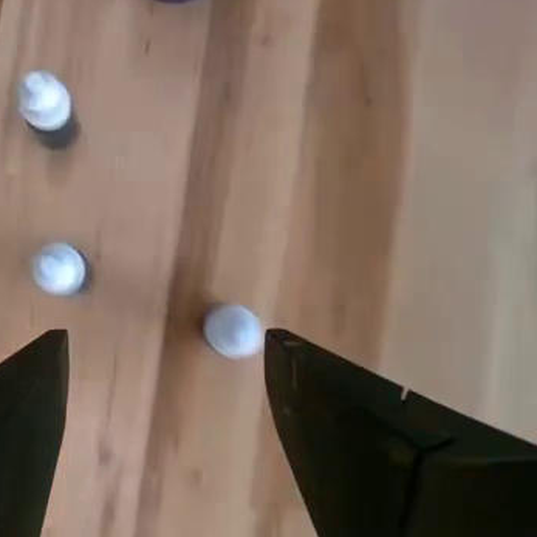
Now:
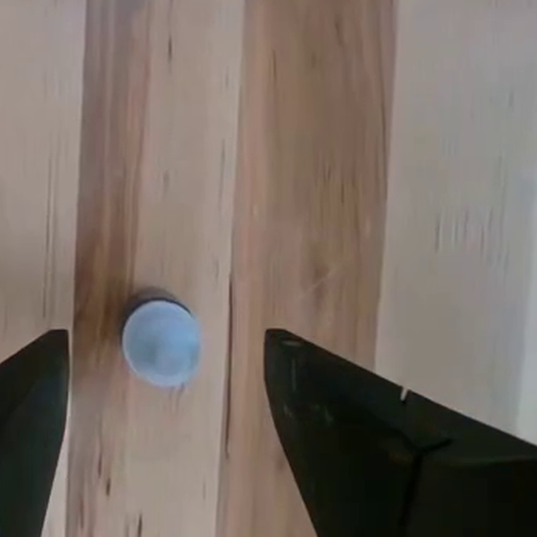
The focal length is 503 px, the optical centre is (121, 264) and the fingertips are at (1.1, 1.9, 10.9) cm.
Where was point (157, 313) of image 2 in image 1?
[230, 312]
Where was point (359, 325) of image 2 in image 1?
[370, 332]
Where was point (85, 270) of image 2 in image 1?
[177, 283]
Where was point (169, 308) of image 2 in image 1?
[239, 310]
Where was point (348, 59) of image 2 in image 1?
[373, 153]
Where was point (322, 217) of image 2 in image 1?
[347, 258]
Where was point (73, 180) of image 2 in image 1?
[176, 222]
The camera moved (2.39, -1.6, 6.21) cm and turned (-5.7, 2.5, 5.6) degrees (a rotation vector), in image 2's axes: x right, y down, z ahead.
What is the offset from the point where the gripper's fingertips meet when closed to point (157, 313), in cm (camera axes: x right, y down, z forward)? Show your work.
Match in image 1: (230, 312)
Lens distortion: small
Corrected for the turn = (230, 312) rotated by (5.7, -2.5, -5.6) degrees = (209, 252)
Disparity in y = 252 - 313 = -61 px
Pixels from centre = 252 - 264 = -12 px
Depth = (focal length · move down - pixels from centre · move ahead) / disparity = (503 · (-1.6) - (-12) · 6.21) / (-61) = (-804.8 - (-74.52)) / (-61) = -730.28 / (-61) = 12.0 cm
Right of the camera = (x - centre x) · depth / focal length = (157 - 121) · 12.0 / 503 = 0.9 cm
Down from the camera = (y - centre y) · depth / focal length = (313 - 264) · 12.0 / 503 = 1.2 cm
Offset = (right, down, depth) - fingertips = (0.9, 1.2, 12.0) - (1.1, 1.9, 10.9) = (-0.2, -0.7, 1.1) cm
Between the fingers? maybe
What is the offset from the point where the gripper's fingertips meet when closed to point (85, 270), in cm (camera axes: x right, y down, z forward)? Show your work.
Match in image 1: (177, 283)
Lens distortion: small
Corrected for the turn = (177, 283) rotated by (5.7, -2.5, -5.6) degrees = (154, 229)
Disparity in x = 154 - 85 = 69 px
Pixels from centre = 154 - 121 = 33 px
Depth = (focal length · move right - pixels from centre · move ahead) / disparity = (503 · 2.39 - 33 · 6.21) / 69 = (1202.17 - 204.93) / 69 = 997.24 / 69 = 14.5 cm
Right of the camera = (x - centre x) · depth / focal length = (85 - 121) · 14.5 / 503 = -1.0 cm
Down from the camera = (y - centre y) · depth / focal length = (270 - 264) · 14.5 / 503 = 0.2 cm
Offset = (right, down, depth) - fingertips = (-1.0, 0.2, 14.5) - (1.1, 1.9, 10.9) = (-2.1, -1.7, 3.6) cm
Between the fingers? no
